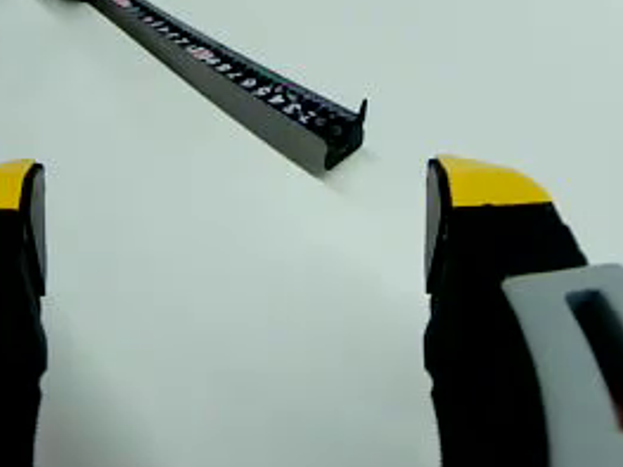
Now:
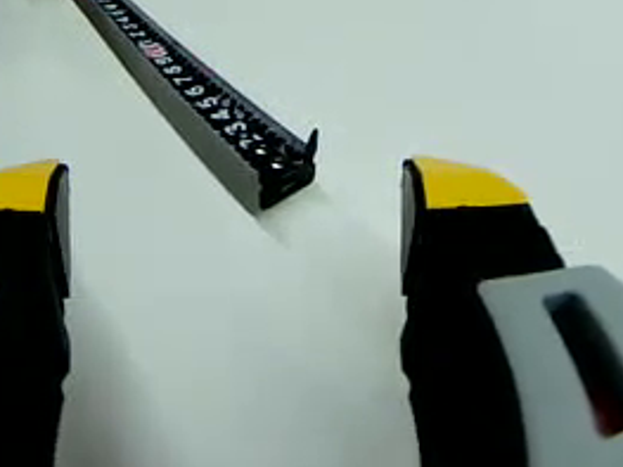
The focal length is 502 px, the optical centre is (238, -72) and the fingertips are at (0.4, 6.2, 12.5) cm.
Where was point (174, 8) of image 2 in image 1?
[205, 17]
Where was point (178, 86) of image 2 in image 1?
[234, 81]
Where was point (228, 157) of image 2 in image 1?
[291, 133]
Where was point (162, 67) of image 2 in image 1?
[214, 67]
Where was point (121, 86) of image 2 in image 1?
[173, 88]
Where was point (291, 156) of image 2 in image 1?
[346, 124]
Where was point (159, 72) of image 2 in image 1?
[214, 71]
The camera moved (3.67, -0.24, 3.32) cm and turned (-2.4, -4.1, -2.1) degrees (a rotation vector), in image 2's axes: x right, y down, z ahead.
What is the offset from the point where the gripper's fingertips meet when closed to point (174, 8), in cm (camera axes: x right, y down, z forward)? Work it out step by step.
In image 1: (205, 17)
Lens distortion: small
Without the rotation = (205, 17) rotated by (2.4, 4.1, 2.1) degrees = (238, -5)
Disparity in x = 238 - 174 = 64 px
Pixels from centre = 238 - 238 = 0 px
Depth = (focal length * move right - pixels from centre * move ahead) / disparity = (502 * 3.67 - 0 * 3.32) / 64 = (1842.34 - 0) / 64 = 1842.34 / 64 = 28.8 cm
Right of the camera = (x - centre x) * depth / focal length = (174 - 238) * 28.8 / 502 = -3.7 cm
Down from the camera = (y - centre y) * depth / focal length = (8 - (-72)) * 28.8 / 502 = 4.6 cm
From the fingertips = (right, down, depth) - fingertips = (-3.7, 4.6, 28.8) - (0.4, 6.2, 12.5) = (-4.1, -1.6, 16.3) cm
Between the fingers? no
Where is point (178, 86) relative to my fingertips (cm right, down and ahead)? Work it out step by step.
In image 1: (234, 81)
Lens distortion: small
Without the rotation = (234, 81) rotated by (2.4, 4.1, 2.1) degrees = (265, 59)
Disparity in x = 265 - 178 = 87 px
Pixels from centre = 265 - 238 = 27 px
Depth = (focal length * move right - pixels from centre * move ahead) / disparity = (502 * 3.67 - 27 * 3.32) / 87 = (1842.34 - 89.64) / 87 = 1752.7 / 87 = 20.1 cm
Right of the camera ~ -2.5 cm
Down from the camera ~ 6.6 cm
From the fingertips = (right, down, depth) - fingertips = (-2.5, 6.6, 20.1) - (0.4, 6.2, 12.5) = (-2.9, 0.4, 7.6) cm
Between the fingers? no
